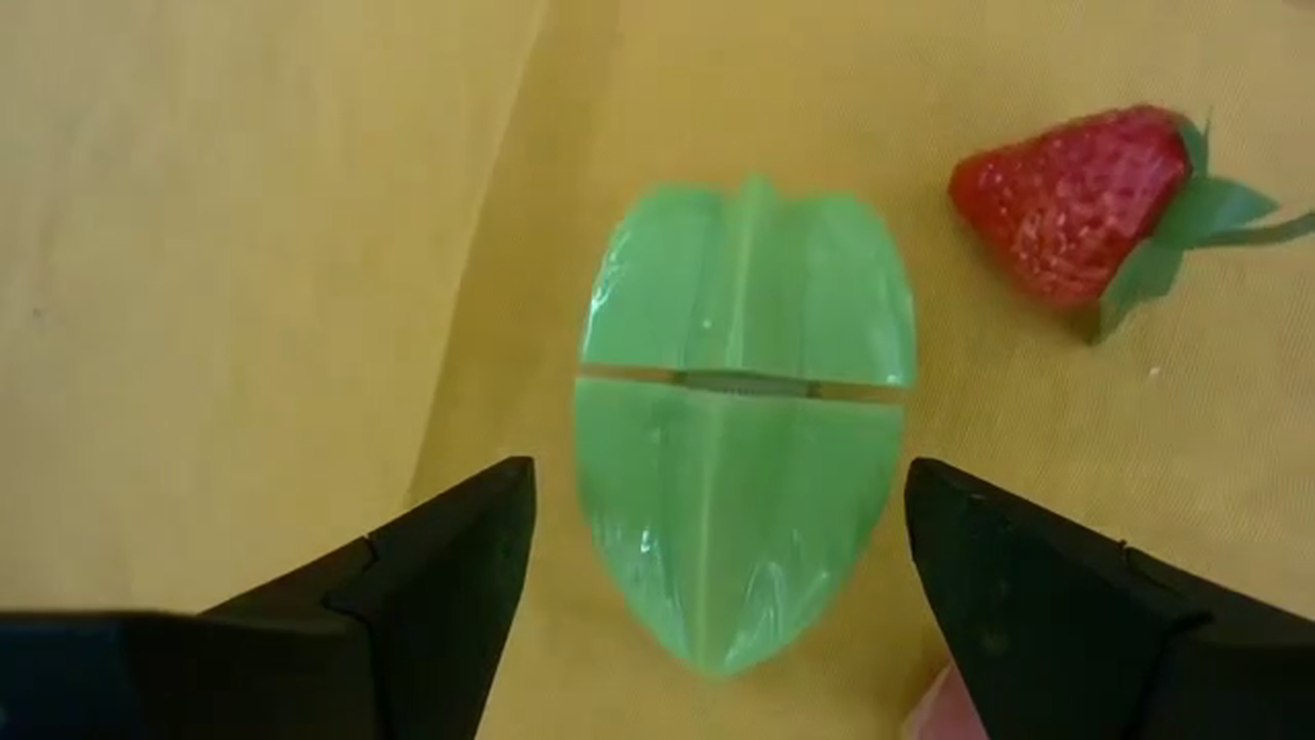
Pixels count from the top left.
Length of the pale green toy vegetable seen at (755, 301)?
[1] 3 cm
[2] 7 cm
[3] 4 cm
[2]
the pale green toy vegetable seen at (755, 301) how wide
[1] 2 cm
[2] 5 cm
[2]
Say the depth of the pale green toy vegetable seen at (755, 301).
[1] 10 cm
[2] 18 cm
[1]
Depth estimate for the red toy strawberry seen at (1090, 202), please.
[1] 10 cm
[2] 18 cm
[1]
